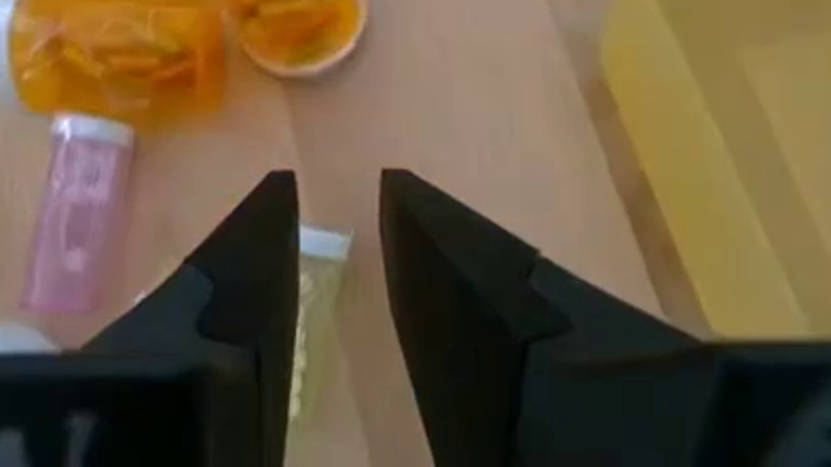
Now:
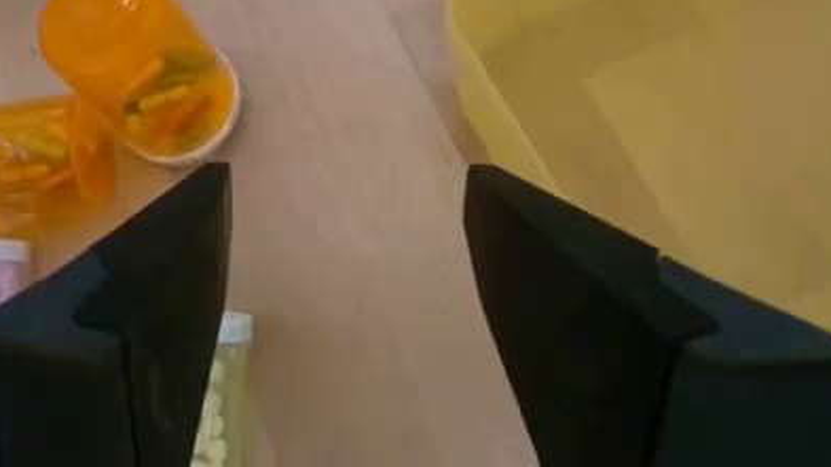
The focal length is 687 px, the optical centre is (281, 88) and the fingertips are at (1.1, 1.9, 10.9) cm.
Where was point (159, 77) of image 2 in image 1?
out of view
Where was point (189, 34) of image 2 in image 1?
out of view
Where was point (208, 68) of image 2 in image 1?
out of view
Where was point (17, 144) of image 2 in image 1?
[140, 30]
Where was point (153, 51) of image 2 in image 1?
out of view
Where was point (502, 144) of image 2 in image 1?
[643, 107]
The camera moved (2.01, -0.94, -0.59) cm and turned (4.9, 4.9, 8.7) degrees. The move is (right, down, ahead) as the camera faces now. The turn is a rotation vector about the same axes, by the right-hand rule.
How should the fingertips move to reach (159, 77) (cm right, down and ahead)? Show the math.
Same point in image 1: out of view, so can't triangulate
Depth ≈ 21.1 cm
Right of the camera = (x − centre x) × depth / focal length = (159 − 281) × 21.1 / 687 = -3.7 cm
Down from the camera = (y − centre y) × depth / focal length = (77 − 88) × 21.1 / 687 = -0.3 cm
From the fingertips = (right, down, depth) − fingertips = (-3.7, -0.3, 21.1) − (1.1, 1.9, 10.9) = (-4.8, -2.2, 10.2) cm
Between the fingers? no
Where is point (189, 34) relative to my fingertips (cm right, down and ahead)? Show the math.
Same point in image 1: out of view, so can't triangulate
Depth ≈ 20.8 cm
Right of the camera = (x − centre x) × depth / focal length = (189 − 281) × 20.8 / 687 = -2.8 cm
Down from the camera = (y − centre y) × depth / focal length = (34 − 88) × 20.8 / 687 = -1.6 cm
From the fingertips = (right, down, depth) − fingertips = (-2.8, -1.6, 20.8) − (1.1, 1.9, 10.9) = (-3.9, -3.5, 9.9) cm
Between the fingers? no
